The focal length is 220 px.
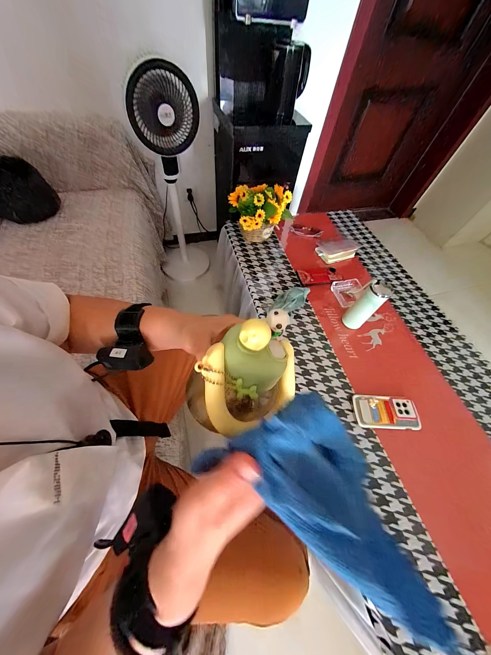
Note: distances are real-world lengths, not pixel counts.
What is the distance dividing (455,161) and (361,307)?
1673 mm

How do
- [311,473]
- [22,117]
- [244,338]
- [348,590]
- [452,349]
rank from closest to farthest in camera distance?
[311,473]
[244,338]
[348,590]
[452,349]
[22,117]

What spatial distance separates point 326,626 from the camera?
930mm

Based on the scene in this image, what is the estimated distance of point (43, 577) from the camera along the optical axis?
178 mm

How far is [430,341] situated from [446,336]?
70 mm

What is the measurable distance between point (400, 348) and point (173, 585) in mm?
759

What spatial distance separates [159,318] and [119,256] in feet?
2.21

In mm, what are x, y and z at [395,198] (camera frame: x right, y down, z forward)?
(1196, -1030, 1721)

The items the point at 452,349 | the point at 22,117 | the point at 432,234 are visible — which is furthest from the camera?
the point at 432,234

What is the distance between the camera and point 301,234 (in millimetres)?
934

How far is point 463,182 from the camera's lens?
1452mm

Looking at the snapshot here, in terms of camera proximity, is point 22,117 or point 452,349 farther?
point 22,117

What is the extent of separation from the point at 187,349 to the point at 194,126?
80.4cm

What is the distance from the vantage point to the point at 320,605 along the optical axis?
0.99 m

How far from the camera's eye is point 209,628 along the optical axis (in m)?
0.48

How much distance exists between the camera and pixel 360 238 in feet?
3.17

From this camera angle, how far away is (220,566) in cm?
36.3

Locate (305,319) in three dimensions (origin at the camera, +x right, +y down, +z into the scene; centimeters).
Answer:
(19.8, -2.7, 70.7)

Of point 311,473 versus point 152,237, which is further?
point 152,237

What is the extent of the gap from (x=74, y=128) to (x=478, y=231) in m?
2.45

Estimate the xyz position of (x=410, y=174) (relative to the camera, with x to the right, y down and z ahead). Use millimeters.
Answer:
(1185, -1101, 1556)

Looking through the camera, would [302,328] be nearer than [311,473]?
No

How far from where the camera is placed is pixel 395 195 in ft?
5.67
